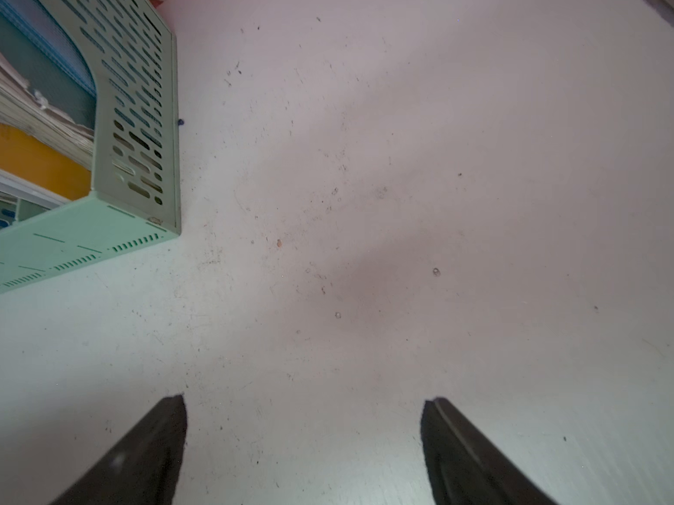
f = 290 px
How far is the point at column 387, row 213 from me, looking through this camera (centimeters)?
about 23.7 cm
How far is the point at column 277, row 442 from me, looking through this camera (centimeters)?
about 21.5 cm
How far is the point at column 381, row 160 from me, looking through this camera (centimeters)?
about 24.9 cm
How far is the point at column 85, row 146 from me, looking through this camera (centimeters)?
about 20.2 cm
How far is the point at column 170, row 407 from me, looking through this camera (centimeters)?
about 8.3 cm
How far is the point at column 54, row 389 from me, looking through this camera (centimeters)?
about 26.8 cm
